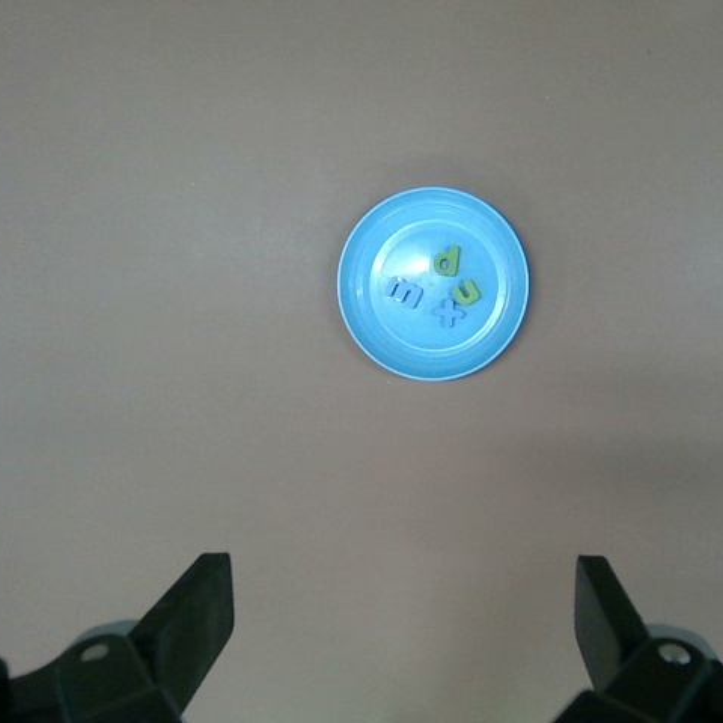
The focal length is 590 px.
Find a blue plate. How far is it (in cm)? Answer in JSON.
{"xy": [488, 336], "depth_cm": 61.8}
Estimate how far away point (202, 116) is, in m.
0.619
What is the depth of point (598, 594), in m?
0.129
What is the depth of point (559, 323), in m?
0.625
